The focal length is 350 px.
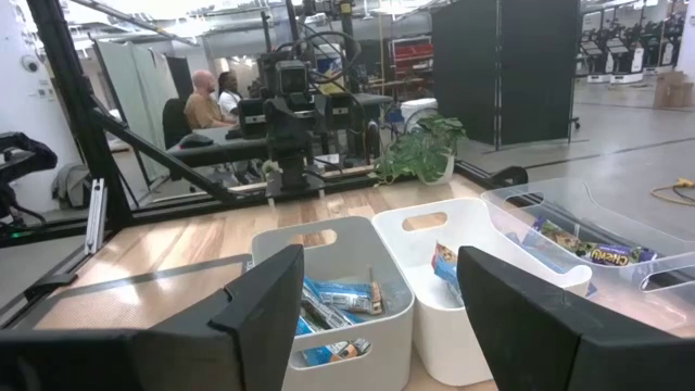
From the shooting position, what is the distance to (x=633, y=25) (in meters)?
3.829

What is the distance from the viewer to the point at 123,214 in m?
0.716

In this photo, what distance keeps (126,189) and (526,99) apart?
358.6 centimetres

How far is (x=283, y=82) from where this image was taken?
0.573 m

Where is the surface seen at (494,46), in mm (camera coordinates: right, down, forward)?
(1431, -1460, 3374)

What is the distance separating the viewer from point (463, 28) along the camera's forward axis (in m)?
3.422

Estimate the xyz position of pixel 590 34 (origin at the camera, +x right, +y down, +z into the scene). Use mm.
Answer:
(2807, -1878, 4004)

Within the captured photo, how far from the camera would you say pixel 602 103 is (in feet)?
14.497

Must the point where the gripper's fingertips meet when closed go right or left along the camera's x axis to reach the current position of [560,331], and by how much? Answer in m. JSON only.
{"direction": "right", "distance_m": 0.028}

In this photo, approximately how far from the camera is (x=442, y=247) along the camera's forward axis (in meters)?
0.405

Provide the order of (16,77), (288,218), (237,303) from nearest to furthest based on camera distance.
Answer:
(237,303) < (288,218) < (16,77)

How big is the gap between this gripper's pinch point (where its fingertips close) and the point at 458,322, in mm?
180

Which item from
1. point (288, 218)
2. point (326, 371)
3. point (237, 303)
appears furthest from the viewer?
point (288, 218)

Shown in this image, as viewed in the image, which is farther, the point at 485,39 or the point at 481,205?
the point at 485,39

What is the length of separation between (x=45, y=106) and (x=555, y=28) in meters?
4.667

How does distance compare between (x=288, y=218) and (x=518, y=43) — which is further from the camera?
(x=518, y=43)

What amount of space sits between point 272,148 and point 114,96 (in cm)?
313.1

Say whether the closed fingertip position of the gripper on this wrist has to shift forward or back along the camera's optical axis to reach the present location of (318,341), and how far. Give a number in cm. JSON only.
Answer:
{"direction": "forward", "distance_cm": 14.0}

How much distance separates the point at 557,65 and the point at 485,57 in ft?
2.097

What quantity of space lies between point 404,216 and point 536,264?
0.515 feet

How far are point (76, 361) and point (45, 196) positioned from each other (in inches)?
160.93

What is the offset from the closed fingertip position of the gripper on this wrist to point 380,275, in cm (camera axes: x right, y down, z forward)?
(2.7, 6.7, 27.6)

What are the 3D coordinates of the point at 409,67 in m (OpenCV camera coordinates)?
(0.649, -1.327, 3.598)

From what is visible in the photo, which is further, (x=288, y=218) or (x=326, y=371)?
(x=288, y=218)

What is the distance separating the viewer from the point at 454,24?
135.40 inches

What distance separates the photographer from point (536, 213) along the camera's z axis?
48.4cm

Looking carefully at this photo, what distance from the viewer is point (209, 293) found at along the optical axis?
457mm
